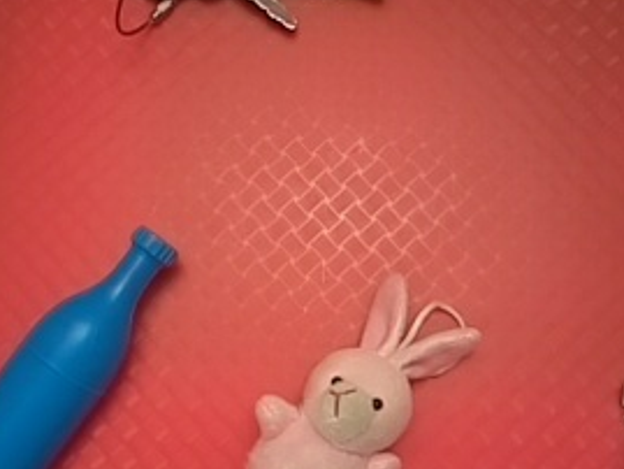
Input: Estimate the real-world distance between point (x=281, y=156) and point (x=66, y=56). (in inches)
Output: 3.7 inches
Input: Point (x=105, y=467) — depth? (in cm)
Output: 26.9 centimeters
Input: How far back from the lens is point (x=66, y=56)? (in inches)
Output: 11.9 inches
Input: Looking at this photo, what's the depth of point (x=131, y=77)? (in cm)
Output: 30.2 centimeters
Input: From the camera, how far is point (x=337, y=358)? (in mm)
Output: 261 millimeters
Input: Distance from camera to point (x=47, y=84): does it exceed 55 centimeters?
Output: no
